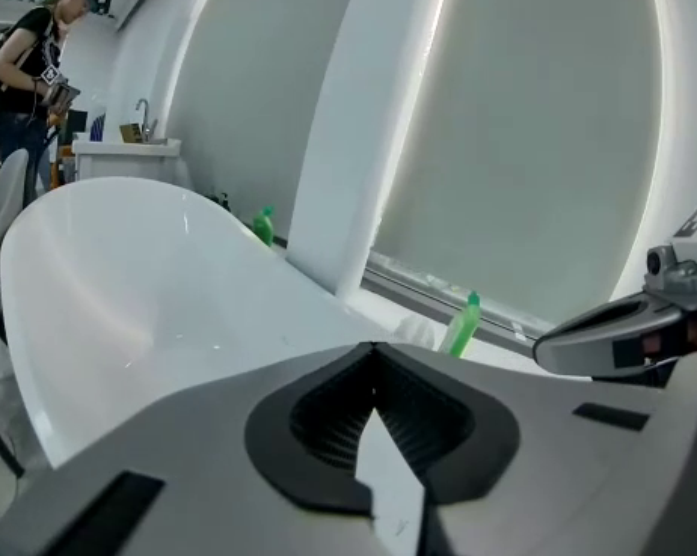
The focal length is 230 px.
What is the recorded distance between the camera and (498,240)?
22.19 inches

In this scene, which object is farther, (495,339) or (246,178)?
(246,178)

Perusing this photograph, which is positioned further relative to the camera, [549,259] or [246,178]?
[246,178]

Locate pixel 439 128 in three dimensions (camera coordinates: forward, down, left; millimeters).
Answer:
(532, -424, -261)

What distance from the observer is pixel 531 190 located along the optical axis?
47.6cm

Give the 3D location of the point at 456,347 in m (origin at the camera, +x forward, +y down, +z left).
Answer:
(0.559, 0.189, -0.275)

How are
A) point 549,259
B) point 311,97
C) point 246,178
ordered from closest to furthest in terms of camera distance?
point 549,259 → point 311,97 → point 246,178

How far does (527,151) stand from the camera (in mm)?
445

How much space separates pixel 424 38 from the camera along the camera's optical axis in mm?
405

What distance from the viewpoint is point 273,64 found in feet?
2.260

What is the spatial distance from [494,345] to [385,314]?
40.2 centimetres

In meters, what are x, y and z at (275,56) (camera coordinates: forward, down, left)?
(0.675, -0.918, 0.341)

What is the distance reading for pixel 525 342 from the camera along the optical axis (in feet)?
2.347

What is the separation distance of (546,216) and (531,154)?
0.583 ft

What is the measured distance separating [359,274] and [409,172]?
0.383 meters

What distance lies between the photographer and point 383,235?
0.723m

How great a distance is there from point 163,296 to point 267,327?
0.428m

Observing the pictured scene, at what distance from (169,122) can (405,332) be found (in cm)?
192.9

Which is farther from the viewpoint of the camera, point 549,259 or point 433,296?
point 433,296

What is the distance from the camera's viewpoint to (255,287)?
0.703 metres

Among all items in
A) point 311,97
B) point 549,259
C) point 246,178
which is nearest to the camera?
point 549,259

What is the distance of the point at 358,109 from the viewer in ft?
1.528

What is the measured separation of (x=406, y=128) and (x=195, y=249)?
2.709 feet
